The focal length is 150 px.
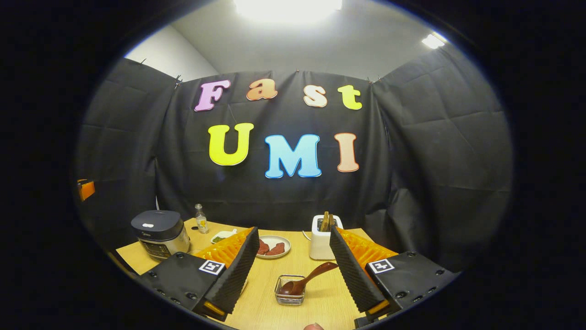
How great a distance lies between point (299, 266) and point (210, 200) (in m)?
0.784

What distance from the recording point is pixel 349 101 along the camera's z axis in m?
1.019

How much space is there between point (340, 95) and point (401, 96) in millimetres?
513

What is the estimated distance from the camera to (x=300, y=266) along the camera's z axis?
45.0 centimetres

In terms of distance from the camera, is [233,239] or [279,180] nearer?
[233,239]

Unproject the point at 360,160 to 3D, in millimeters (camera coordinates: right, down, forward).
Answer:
(490, -65, 983)

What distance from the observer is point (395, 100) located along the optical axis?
2.497ft

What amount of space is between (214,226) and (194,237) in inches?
7.61

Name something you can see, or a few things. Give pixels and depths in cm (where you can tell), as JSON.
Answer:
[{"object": "small dish", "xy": [220, 237]}, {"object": "white holder", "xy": [321, 243], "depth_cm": 46.9}, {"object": "plate", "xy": [284, 242], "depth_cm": 63.1}]

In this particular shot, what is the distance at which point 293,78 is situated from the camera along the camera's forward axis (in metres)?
1.012

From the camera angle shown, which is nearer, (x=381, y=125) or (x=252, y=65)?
(x=381, y=125)

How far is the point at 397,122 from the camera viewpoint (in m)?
0.778

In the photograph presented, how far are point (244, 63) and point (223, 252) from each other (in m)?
3.119

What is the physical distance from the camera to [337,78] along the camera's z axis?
3.416ft

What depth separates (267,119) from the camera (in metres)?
0.967

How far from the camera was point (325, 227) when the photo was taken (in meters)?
0.500

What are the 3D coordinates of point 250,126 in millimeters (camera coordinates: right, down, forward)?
(-294, -326, 937)
